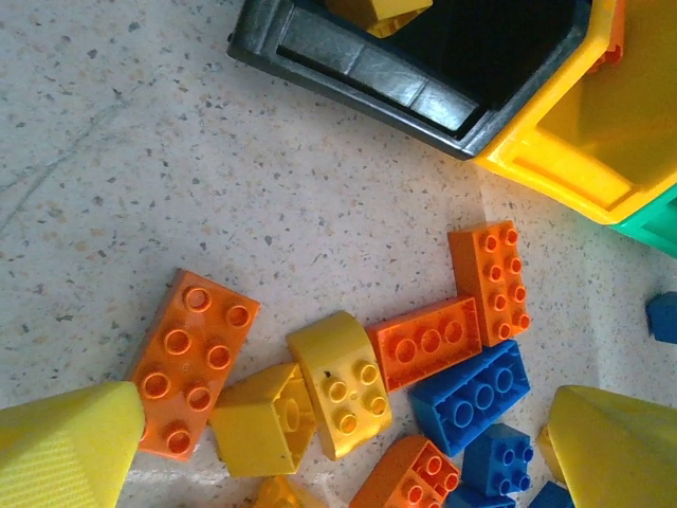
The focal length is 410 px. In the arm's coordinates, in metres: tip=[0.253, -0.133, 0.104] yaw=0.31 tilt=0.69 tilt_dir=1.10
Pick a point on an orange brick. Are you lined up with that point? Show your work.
Orange brick: pixel (203, 320)
Where the gripper would land if it went straight down: (247, 342)
Gap right in the image ≈ -0.017 m
Gap up in the image ≈ 0.010 m
Image right, in the arm's axes = (cos(yaw), sin(yaw)) = (cos(0.31), sin(0.31)) = (0.952, 0.305)
Image up, in the arm's axes = (-sin(yaw), cos(yaw)) = (-0.305, 0.952)
Move = gap right × image right + gap up × image up = -0.017 × (0.952, 0.305) + 0.010 × (-0.305, 0.952) = (-0.019, 0.004) m
Goal = tip + move = (0.253, -0.133) + (-0.019, 0.004) = (0.234, -0.129) m
Length of the move = √((-0.019)² + 0.004²) = 0.019 m
Lined up (within 0.02 m)? 0.019 < 0.02, so yes
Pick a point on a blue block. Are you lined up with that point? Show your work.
Blue block: pixel (457, 402)
Where the gripper would land if it went straight down: (247, 342)
Gap right in the image ≈ 0.105 m
Gap up in the image ≈ -0.041 m
Image right, in the arm's axes = (cos(yaw), sin(yaw)) = (cos(0.31), sin(0.31)) = (0.952, 0.305)
Image up, in the arm's axes = (-sin(yaw), cos(yaw)) = (-0.305, 0.952)
Move = gap right × image right + gap up × image up = 0.105 × (0.952, 0.305) + (-0.041) × (-0.305, 0.952) = (0.112, -0.007) m
Goal = tip + move = (0.253, -0.133) + (0.112, -0.007) = (0.365, -0.140) m
Length of the move = √(0.112² + (-0.007)²) = 0.112 m
Lined up (within 0.02 m)? 0.112 ≥ 0.02, so no
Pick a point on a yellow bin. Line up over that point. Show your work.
Yellow bin: pixel (584, 134)
Where the gripper would land if it went straight down: (247, 342)
Gap right in the image ≈ 0.233 m
Gap up in the image ≈ 0.113 m
Image right, in the arm's axes = (cos(yaw), sin(yaw)) = (cos(0.31), sin(0.31)) = (0.952, 0.305)
Image up, in the arm's axes = (-sin(yaw), cos(yaw)) = (-0.305, 0.952)
Move = gap right × image right + gap up × image up = 0.233 × (0.952, 0.305) + 0.113 × (-0.305, 0.952) = (0.187, 0.179) m
Goal = tip + move = (0.253, -0.133) + (0.187, 0.179) = (0.440, 0.046) m
Length of the move = √(0.187² + 0.179²) = 0.259 m
Lined up to begin with (within 0.02 m)? 0.259 ≥ 0.02, so no
